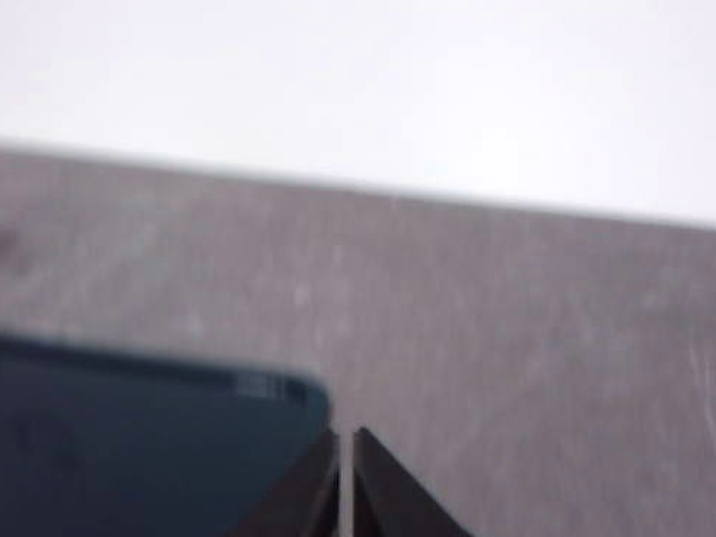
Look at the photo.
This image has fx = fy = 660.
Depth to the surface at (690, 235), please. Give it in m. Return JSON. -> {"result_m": 0.677}
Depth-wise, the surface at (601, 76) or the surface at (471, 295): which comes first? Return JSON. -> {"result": "surface at (471, 295)"}
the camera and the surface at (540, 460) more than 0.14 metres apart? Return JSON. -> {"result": true}
